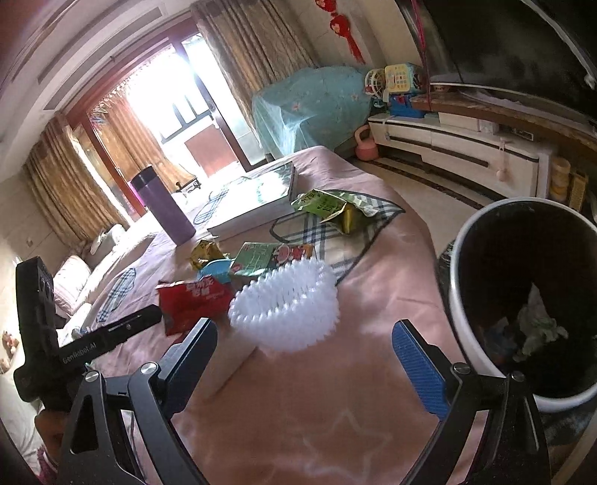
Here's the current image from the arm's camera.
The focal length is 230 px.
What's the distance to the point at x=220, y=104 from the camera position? Around 189.2 cm
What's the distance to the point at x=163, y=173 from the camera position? Around 302.2 cm
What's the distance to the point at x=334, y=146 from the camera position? Around 144.3 cm
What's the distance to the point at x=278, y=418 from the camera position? Around 14.3 cm
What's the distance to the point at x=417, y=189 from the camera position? Around 107.9 cm
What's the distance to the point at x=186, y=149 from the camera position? Around 305.6 cm
